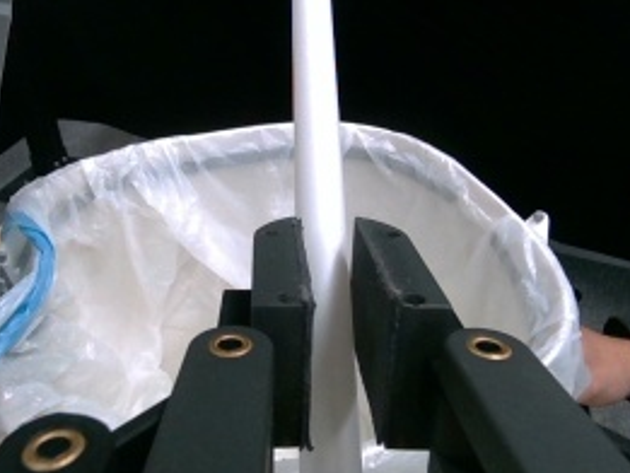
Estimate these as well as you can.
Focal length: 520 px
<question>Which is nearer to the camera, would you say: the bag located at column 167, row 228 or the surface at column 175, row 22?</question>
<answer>The bag located at column 167, row 228</answer>
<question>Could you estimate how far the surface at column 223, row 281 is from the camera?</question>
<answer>11.6 inches</answer>
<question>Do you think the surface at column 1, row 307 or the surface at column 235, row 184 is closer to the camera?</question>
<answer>The surface at column 1, row 307</answer>
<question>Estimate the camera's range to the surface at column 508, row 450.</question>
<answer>2.2 inches</answer>
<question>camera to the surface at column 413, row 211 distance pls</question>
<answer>10.9 inches</answer>
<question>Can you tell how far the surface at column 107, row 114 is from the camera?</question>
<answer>49.6 inches</answer>
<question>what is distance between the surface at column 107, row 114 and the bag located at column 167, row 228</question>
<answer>44.4 inches</answer>
